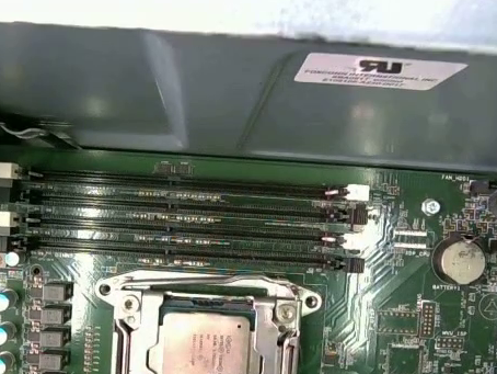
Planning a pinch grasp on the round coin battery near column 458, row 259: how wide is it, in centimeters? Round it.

2

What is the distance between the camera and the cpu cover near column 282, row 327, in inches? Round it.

8

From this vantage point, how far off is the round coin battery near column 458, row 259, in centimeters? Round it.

19

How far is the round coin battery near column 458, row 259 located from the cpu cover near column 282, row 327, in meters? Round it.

0.08

